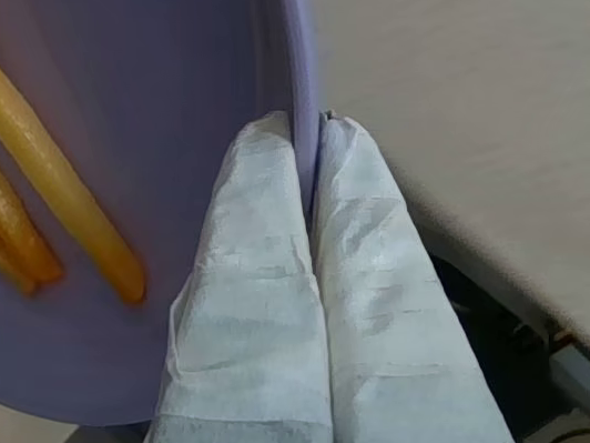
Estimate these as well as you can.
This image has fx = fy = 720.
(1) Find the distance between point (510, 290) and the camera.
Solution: 26.2 cm
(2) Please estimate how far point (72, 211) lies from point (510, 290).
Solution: 16.1 cm
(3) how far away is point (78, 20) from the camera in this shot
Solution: 16.3 cm
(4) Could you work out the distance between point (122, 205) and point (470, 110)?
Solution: 11.9 cm
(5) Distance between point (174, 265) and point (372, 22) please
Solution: 10.5 cm
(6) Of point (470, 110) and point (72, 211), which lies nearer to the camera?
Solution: Point (72, 211)
